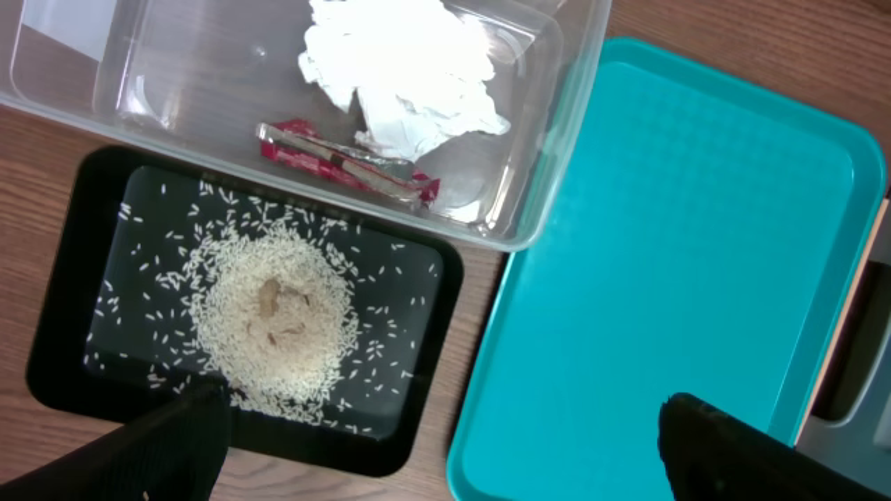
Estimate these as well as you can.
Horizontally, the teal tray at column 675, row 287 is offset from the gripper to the right.
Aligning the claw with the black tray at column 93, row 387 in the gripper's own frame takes 269 millimeters to the left and 172 millimeters down.
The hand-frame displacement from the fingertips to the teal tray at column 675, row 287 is 200 millimeters to the right, 129 millimeters down and 270 millimeters forward.
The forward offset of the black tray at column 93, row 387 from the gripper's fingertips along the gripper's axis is 190 millimeters.
